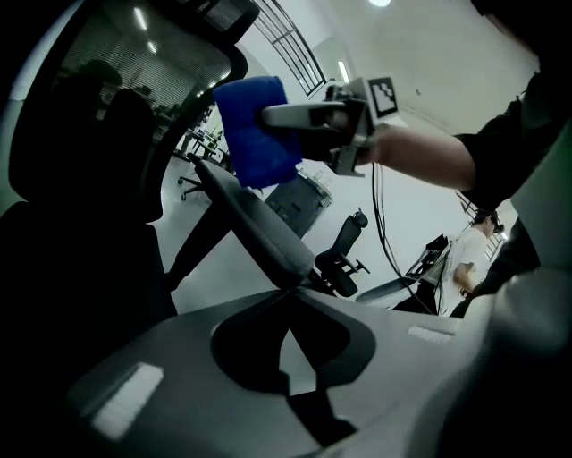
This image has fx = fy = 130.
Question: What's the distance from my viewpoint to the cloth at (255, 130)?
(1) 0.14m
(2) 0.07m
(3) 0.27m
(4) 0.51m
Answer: 1

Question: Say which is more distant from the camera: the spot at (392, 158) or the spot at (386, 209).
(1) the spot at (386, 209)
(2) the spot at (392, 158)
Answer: 1

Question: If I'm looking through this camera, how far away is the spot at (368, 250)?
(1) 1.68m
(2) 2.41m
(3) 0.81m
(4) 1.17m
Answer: 1

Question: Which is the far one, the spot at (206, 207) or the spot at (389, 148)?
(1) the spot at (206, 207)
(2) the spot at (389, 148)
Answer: 1

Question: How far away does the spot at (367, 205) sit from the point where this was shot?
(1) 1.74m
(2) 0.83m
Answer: 1

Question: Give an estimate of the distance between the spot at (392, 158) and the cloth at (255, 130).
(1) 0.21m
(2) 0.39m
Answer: 1

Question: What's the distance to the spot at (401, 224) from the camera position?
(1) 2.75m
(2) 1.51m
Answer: 2

